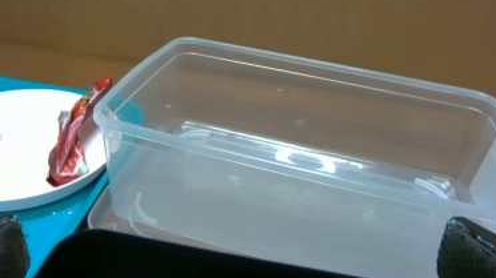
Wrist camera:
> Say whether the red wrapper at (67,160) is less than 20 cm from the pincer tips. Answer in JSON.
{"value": false}
